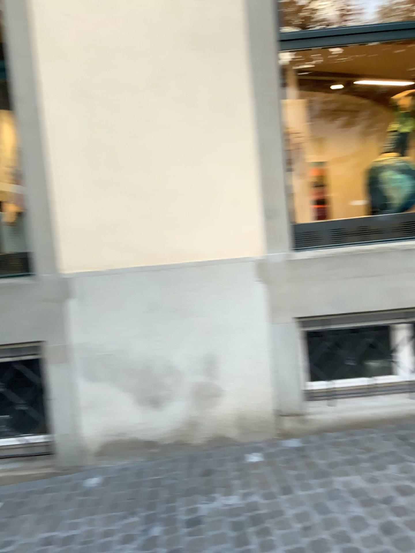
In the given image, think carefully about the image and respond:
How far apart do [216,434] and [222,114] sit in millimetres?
2012

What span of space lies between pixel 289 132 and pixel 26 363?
7.71ft

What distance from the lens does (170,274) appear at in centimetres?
291

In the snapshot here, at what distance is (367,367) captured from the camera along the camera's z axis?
3059 millimetres

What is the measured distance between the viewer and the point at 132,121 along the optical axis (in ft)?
9.34

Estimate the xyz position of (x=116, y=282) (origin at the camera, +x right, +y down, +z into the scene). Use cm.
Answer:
(-57, 8, 293)

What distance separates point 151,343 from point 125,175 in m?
1.07

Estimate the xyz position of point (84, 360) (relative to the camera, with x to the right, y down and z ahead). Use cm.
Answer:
(-79, 58, 297)

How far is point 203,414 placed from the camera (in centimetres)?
296

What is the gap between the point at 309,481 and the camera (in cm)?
243

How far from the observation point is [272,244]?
2859 mm

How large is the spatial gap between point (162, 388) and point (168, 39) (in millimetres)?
2172

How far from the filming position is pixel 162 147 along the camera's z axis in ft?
9.36

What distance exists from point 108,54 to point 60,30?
0.33 m

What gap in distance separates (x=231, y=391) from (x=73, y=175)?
5.54ft

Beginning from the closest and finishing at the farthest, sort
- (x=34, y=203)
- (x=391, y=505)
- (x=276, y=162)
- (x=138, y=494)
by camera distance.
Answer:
(x=391, y=505)
(x=138, y=494)
(x=276, y=162)
(x=34, y=203)

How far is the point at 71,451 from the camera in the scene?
120 inches

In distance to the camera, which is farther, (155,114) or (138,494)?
(155,114)

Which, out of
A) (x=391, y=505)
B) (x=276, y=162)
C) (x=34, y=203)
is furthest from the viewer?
(x=34, y=203)

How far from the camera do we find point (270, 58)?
9.09 feet

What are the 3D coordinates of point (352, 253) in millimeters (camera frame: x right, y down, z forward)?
(902, -109, 2854)

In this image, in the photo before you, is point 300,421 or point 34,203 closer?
point 300,421

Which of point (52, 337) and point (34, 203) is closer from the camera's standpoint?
point (52, 337)
